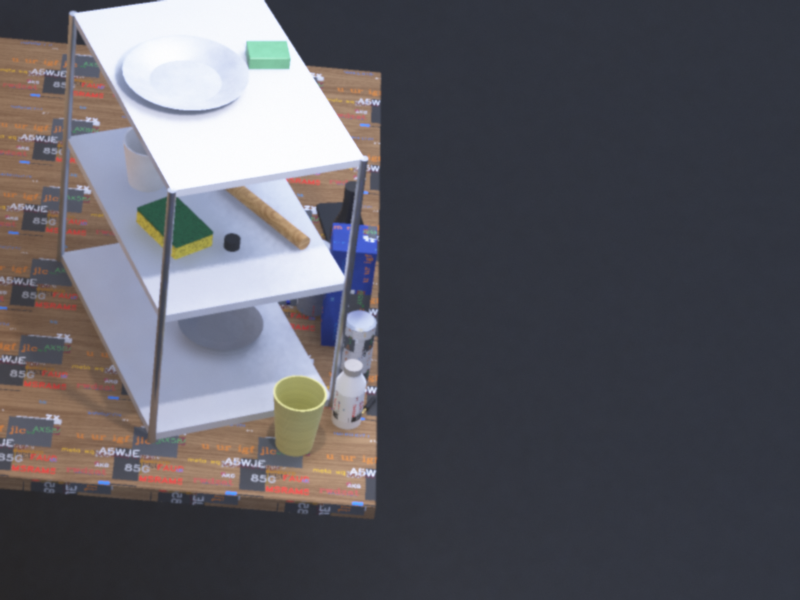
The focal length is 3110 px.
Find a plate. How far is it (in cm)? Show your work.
Location: (186, 72)
Edge pixels: (123, 72), (248, 72)
Apparent size = 248 − 123 = 125 px
True size ≈ 19.8 cm
Distance = focal length × true size / apparent size = 3110 × 19.8 / 125 = 492.6 cm
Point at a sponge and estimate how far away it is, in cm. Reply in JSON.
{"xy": [184, 227], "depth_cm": 498.9}
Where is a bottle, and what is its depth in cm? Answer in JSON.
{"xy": [349, 396], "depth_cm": 505.8}
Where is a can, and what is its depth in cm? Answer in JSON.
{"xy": [359, 340], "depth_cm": 510.8}
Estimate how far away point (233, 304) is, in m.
4.909
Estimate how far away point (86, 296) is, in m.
5.266
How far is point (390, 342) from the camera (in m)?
6.557
